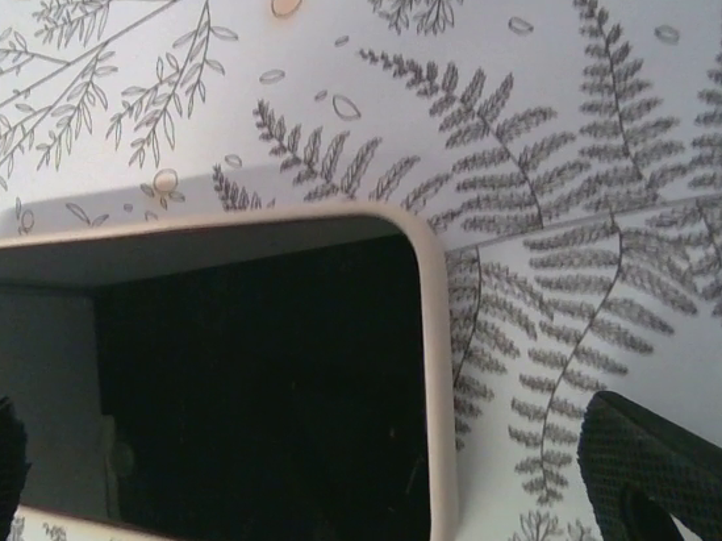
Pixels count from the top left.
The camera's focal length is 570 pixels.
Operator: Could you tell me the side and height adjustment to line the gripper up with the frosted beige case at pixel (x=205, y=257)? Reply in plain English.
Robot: Aligning the claw with the frosted beige case at pixel (x=205, y=257) in the gripper frame takes 24 mm to the left and 10 mm up.
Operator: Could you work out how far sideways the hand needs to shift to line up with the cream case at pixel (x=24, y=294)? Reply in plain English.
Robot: Centering the tool tip on the cream case at pixel (x=24, y=294) calls for a sideways translation of 79 mm to the left.
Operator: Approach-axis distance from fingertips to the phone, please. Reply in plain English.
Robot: Only counting the approach direction, the phone is forward of the fingertip plane by 31 mm.
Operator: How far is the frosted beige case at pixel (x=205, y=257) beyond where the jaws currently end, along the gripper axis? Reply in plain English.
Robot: Counting only the direction the gripper points, the frosted beige case at pixel (x=205, y=257) is ahead of the jaw tips by 42 mm.
